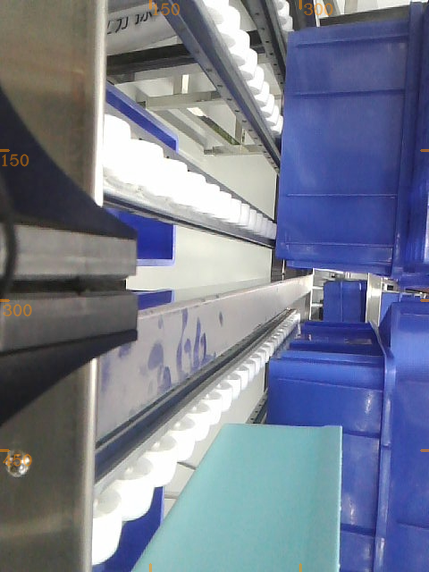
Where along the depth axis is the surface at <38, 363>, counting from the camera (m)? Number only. 0.075
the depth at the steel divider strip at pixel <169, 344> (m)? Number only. 0.253
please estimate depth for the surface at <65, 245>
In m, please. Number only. 0.083
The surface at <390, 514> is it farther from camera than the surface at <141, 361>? yes
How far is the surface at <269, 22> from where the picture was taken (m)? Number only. 0.587
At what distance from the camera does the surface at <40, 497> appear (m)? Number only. 0.140
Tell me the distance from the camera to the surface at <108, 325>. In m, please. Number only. 0.097
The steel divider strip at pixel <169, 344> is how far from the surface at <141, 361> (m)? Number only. 0.034
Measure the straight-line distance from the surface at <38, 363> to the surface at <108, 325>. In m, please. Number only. 0.023
